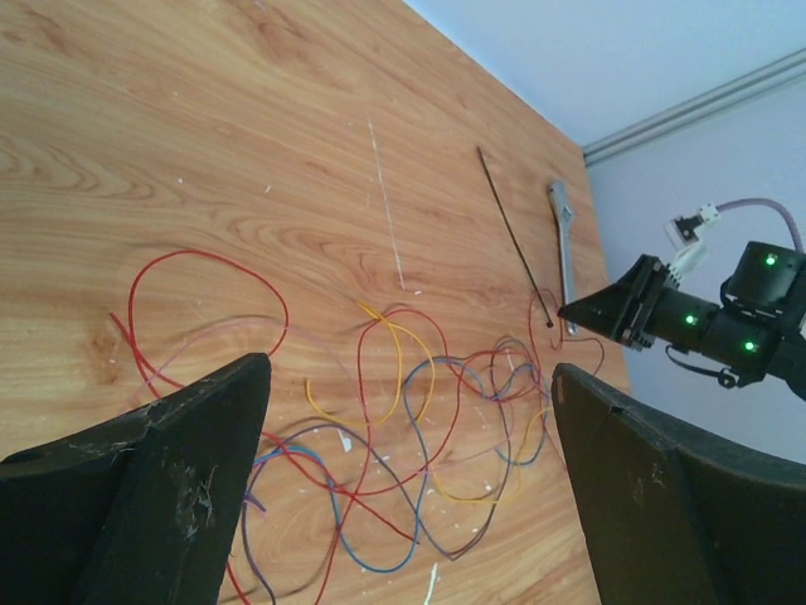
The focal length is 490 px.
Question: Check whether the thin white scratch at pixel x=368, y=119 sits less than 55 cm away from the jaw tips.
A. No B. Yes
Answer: B

